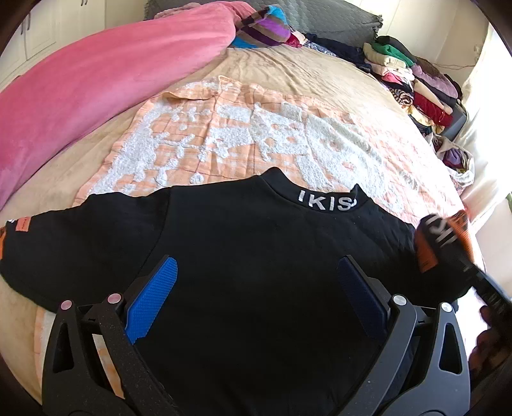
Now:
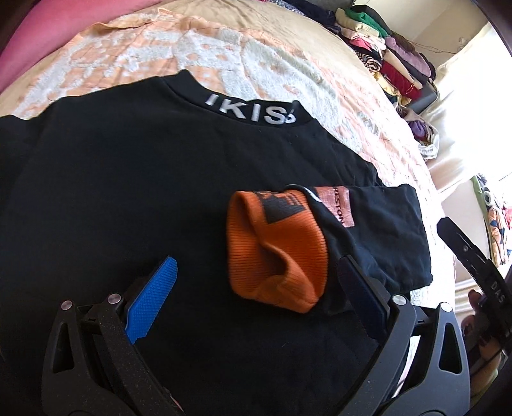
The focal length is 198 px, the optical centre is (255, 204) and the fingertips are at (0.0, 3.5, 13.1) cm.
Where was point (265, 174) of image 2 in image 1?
[339, 250]
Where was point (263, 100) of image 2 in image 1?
[335, 192]
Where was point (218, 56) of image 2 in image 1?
[289, 139]
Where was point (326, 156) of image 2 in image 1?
[378, 227]
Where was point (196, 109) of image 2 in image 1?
[292, 205]
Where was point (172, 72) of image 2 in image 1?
[260, 161]
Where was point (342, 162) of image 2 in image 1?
[389, 229]
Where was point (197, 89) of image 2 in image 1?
[290, 187]
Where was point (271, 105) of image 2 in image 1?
[341, 196]
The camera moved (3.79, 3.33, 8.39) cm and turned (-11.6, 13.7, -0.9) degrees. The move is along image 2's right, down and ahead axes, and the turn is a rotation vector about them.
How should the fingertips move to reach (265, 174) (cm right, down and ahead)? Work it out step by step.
In image 1: (339, 250)
Lens distortion: too large to triangulate
Depth ≈ 15.1 cm
Right of the camera = (x - centre x) · depth / focal length = (265 - 255) · 15.1 / 198 = 0.8 cm
Down from the camera = (y - centre y) · depth / focal length = (174 - 204) · 15.1 / 198 = -2.3 cm
From the fingertips = (right, down, depth) - fingertips = (0.8, -2.3, 15.1) - (0.0, 3.5, 13.1) = (0.8, -5.8, 2.0) cm
Would closing now pinch that exact spot? no
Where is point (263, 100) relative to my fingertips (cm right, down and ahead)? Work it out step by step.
In image 1: (335, 192)
Lens distortion: too large to triangulate
Depth ≈ 16.9 cm
Right of the camera ≈ 0.7 cm
Down from the camera ≈ -9.8 cm
From the fingertips = (right, down, depth) - fingertips = (0.7, -9.8, 16.9) - (0.0, 3.5, 13.1) = (0.7, -13.3, 3.8) cm
Would closing now pinch that exact spot? no
